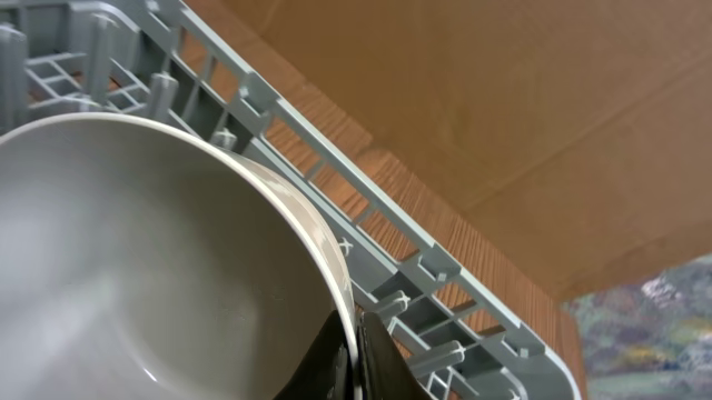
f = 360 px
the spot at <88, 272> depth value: 0.126 m
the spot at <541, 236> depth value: 0.492 m
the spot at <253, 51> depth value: 0.457 m
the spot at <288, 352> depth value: 0.129 m
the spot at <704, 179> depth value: 0.384 m
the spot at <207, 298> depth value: 0.141 m
